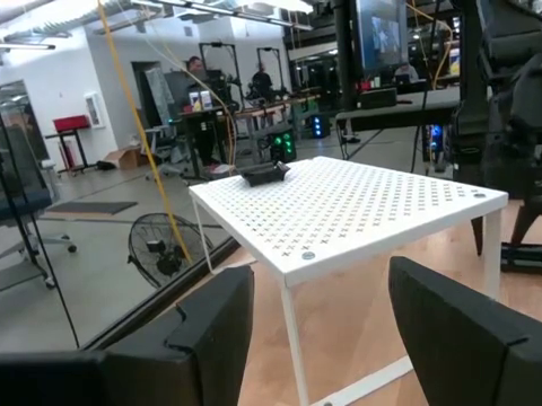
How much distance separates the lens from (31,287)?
2.54 meters

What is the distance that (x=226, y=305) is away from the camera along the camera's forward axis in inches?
3.02

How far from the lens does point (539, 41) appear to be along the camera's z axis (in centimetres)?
41.4

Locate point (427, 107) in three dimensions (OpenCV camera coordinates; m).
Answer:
(0.459, -0.279, 1.055)

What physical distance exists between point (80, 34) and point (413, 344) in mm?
5073

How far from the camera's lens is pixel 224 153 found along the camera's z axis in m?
3.86

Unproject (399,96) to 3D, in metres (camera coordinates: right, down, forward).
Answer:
(0.453, -0.376, 1.277)

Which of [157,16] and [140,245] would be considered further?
[157,16]

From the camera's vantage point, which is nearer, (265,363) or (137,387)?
(137,387)

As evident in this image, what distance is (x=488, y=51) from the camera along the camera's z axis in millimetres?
435

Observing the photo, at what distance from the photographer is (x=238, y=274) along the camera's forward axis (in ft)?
0.30

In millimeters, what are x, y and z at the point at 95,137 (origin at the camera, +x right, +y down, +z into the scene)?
(-2114, -795, 4478)

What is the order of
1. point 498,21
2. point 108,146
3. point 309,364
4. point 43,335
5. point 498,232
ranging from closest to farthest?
point 498,232
point 309,364
point 498,21
point 43,335
point 108,146

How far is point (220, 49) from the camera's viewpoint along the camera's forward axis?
13.356 feet

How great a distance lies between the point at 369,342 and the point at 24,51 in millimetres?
5117

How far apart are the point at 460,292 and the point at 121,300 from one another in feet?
7.50

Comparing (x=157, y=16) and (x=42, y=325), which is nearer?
(x=42, y=325)

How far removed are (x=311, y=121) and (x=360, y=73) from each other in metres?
2.77

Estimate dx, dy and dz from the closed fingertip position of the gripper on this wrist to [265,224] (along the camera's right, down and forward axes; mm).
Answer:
(-18, -1, 207)

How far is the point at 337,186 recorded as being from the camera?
0.40m

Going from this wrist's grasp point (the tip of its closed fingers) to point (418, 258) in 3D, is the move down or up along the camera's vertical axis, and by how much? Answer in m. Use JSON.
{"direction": "down", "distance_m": 0.057}

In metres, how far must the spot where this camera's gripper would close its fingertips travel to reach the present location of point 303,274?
0.13

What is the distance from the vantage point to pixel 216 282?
8.9 cm

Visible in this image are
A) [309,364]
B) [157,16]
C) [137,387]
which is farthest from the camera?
[157,16]

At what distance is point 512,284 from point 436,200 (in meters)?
0.19

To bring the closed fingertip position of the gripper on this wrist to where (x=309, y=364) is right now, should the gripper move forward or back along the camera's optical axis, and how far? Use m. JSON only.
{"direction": "forward", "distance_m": 0.231}

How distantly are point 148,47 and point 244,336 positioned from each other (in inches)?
179.16
